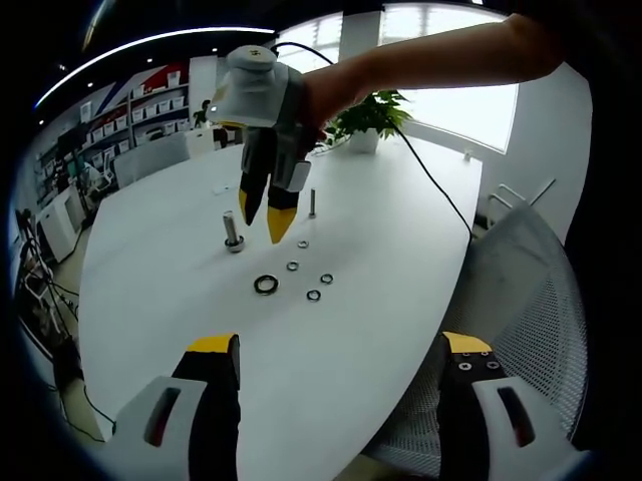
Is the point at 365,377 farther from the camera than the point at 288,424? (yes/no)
Yes
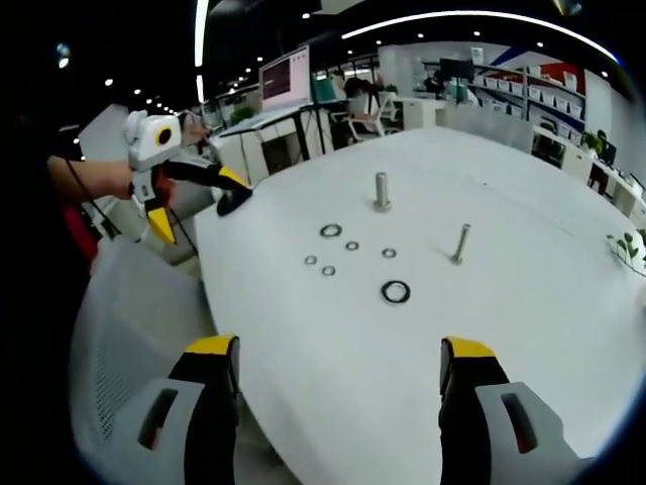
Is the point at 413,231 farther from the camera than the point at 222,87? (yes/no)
No
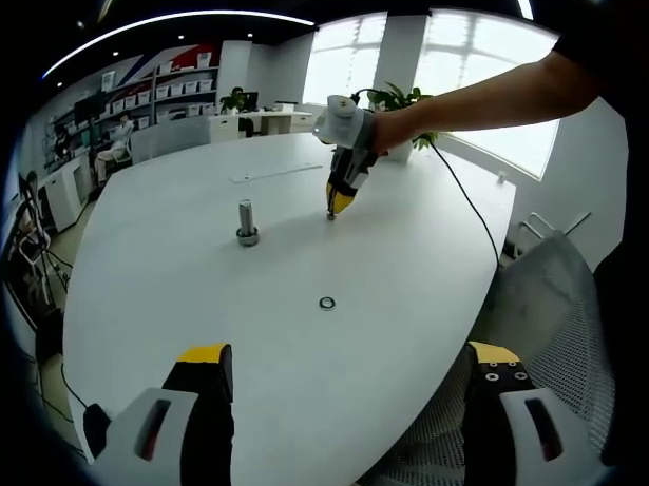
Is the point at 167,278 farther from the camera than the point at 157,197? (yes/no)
No
